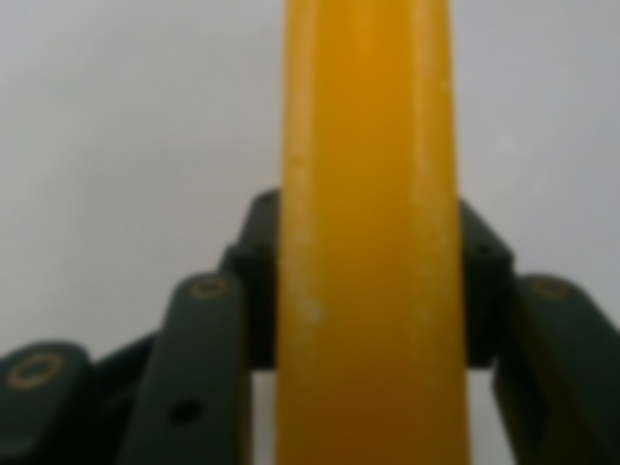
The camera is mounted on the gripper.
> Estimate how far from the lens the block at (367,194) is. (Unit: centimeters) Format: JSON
{"estimate_cm": 7.6}
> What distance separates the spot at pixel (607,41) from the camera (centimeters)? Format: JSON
{"estimate_cm": 17.9}
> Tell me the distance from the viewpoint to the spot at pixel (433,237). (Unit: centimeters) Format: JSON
{"estimate_cm": 7.5}
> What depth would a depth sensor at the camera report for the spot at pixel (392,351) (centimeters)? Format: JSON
{"estimate_cm": 7.1}
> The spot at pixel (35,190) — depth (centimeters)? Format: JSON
{"estimate_cm": 15.4}
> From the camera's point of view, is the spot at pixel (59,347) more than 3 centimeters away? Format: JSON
{"estimate": true}
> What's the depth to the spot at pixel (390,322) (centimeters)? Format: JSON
{"estimate_cm": 7.2}
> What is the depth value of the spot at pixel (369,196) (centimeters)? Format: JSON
{"estimate_cm": 7.6}
